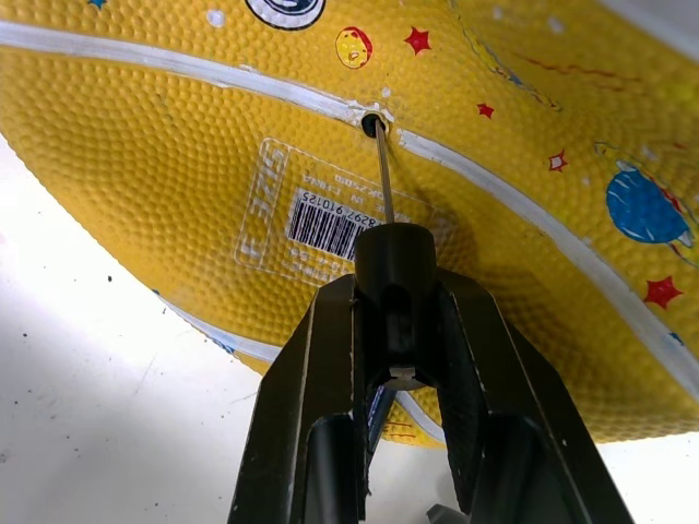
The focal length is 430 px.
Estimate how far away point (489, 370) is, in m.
0.07
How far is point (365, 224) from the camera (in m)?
0.11
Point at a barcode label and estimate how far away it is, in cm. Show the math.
Position in the image: (323, 224)
Endpoints: (323, 251), (339, 204)
Span in the image = sqrt((339 - 323)**2 + (251 - 204)**2) = 50 px
Actual span ~ 1.2 cm
Depth = focal length * actual span / span in the image = 430 * 1.2 / 50 = 10.3 cm
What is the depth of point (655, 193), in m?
0.07
